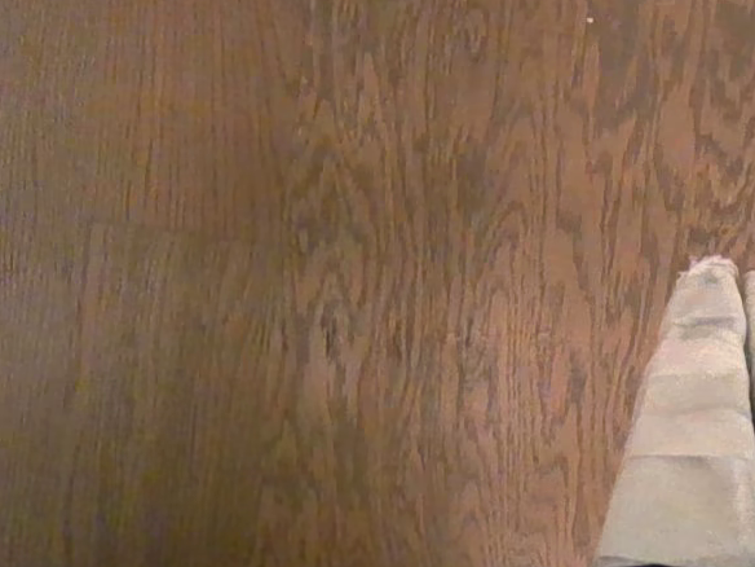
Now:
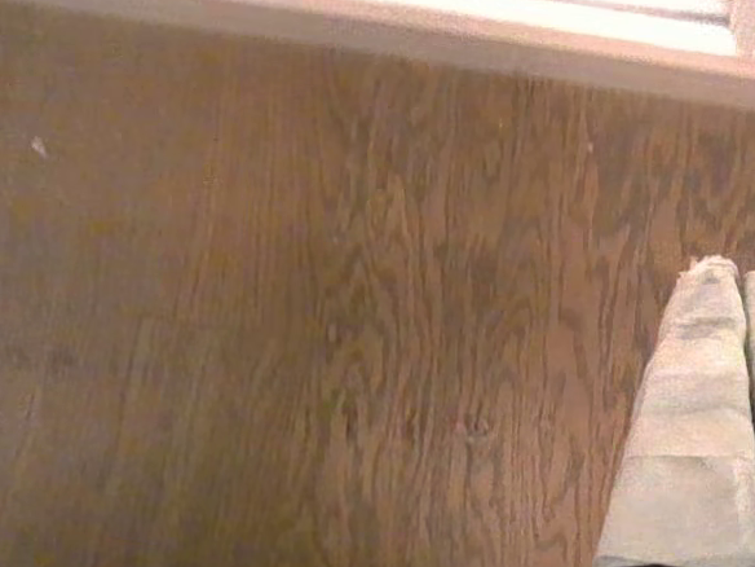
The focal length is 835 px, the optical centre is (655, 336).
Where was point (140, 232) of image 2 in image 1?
[78, 122]
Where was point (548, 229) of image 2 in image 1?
[543, 119]
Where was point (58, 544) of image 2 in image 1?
[28, 466]
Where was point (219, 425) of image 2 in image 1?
[187, 340]
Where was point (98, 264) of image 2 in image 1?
[36, 160]
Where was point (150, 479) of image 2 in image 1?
[118, 398]
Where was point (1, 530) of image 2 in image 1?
out of view
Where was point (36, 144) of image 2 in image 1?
out of view
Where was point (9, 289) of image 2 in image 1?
out of view
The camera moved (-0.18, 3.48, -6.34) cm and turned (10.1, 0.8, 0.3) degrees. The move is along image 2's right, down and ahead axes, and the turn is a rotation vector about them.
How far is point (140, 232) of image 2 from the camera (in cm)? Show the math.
Match in image 1: (78, 122)
Lens distortion: small
Without the rotation = (78, 122) rotated by (-10.1, -0.8, -0.3) degrees = (77, 275)
Shift in x = 77 - 140 = -63 px
Pixels from centre = 77 - 655 = -578 px
Depth = (focal length * move right - pixels from centre * move ahead) / shift = (835 * (-0.18) - (-578) * (-6.34)) / (-63) = (-150.3 - 3664.52) / (-63) = -3814.82 / (-63) = 60.6 cm
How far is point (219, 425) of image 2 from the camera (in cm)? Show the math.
Match in image 1: (187, 340)
Lens distortion: small
Without the rotation = (187, 340) rotated by (-10.1, -0.8, -0.3) degrees = (164, 492)
Shift in y = 492 - 425 = 67 px
Pixels from centre = 492 - 336 = 156 px
Depth = (focal length * move down - pixels from centre * move ahead) / shift = (835 * 3.48 - 156 * (-6.34)) / 67 = (2905.8 - (-989.04)) / 67 = 3894.84 / 67 = 58.1 cm
